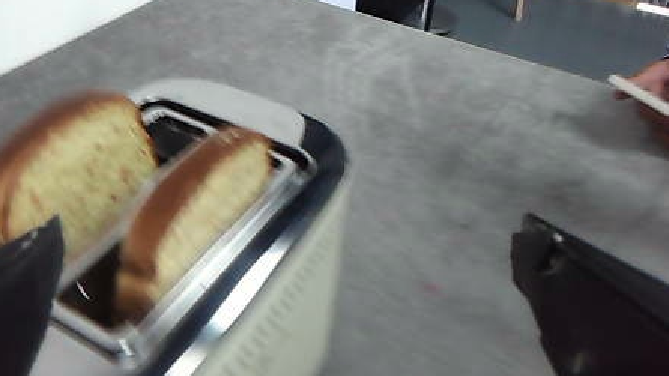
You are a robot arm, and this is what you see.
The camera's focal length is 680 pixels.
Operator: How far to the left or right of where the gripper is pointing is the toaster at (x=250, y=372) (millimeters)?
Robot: Left: 20 millimeters.
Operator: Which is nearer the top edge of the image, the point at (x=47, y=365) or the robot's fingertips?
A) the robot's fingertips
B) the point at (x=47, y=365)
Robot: A
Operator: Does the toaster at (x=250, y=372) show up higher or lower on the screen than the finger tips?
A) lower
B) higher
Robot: A
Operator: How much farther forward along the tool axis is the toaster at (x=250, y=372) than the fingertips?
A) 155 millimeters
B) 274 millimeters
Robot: A
